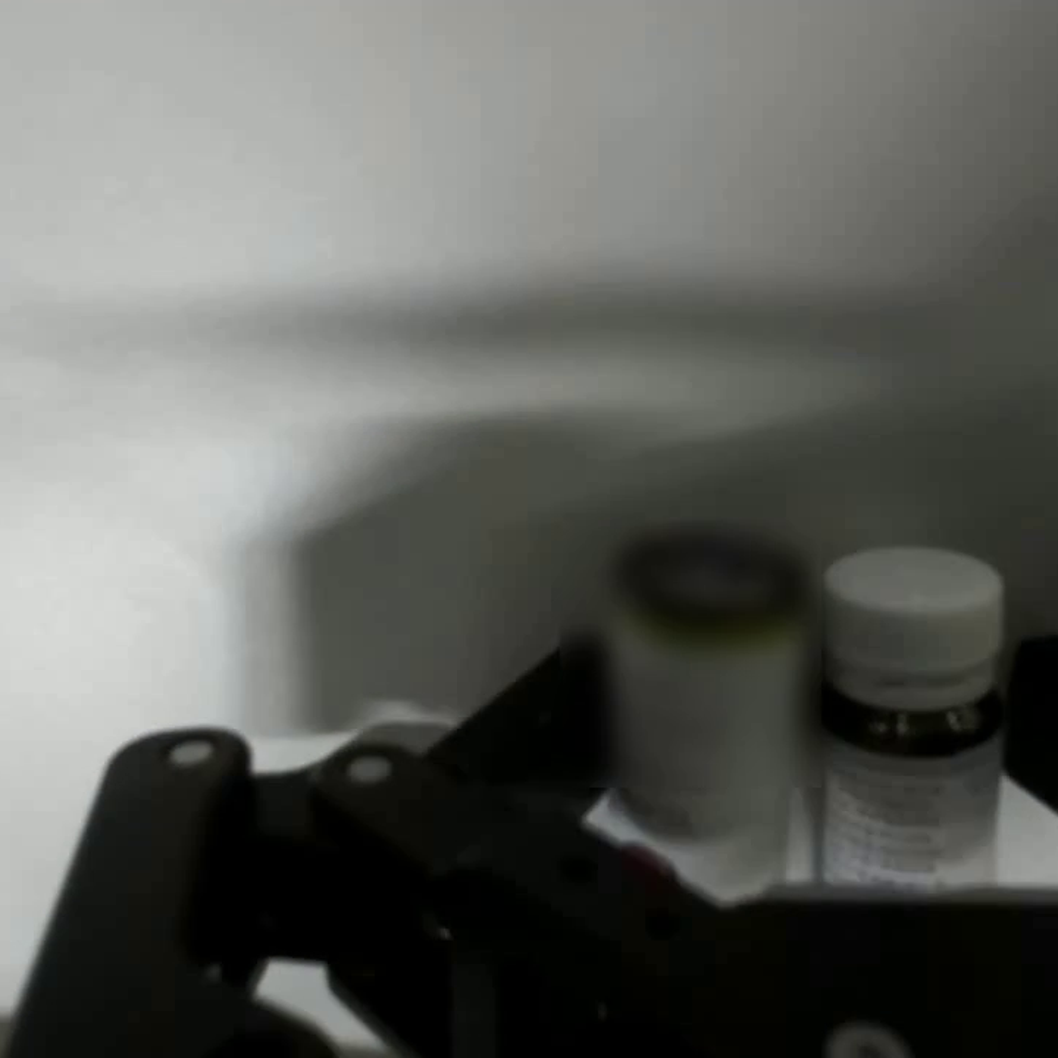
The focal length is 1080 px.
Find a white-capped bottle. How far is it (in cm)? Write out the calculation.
Pixel: (914, 597)
Opposite edges: (822, 717), (1002, 717)
Apparent size = 1002 - 822 = 180 px
Real size: about 2.2 cm
Distance = focal length * real size / apparent size = 1080 * 2.2 / 180 = 13.2 cm
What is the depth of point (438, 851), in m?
0.100
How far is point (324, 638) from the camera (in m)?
0.147
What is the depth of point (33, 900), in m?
0.157
